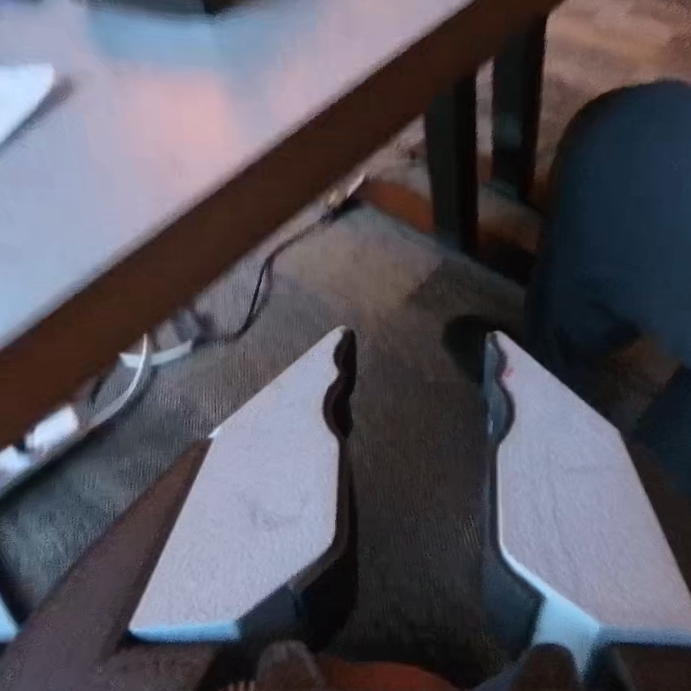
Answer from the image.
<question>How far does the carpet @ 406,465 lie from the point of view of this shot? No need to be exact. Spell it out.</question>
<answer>eighty-two centimetres</answer>
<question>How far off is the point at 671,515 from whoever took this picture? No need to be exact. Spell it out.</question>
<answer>seven centimetres</answer>
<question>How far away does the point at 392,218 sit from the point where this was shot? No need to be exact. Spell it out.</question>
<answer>one hundred sixteen centimetres</answer>
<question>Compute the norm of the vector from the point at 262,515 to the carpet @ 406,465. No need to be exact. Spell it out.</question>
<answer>seventy-seven centimetres</answer>
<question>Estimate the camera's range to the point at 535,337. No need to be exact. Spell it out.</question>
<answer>forty-seven centimetres</answer>
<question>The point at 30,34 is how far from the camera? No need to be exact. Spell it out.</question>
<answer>twenty-nine centimetres</answer>
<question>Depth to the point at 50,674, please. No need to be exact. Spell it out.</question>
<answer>six centimetres</answer>
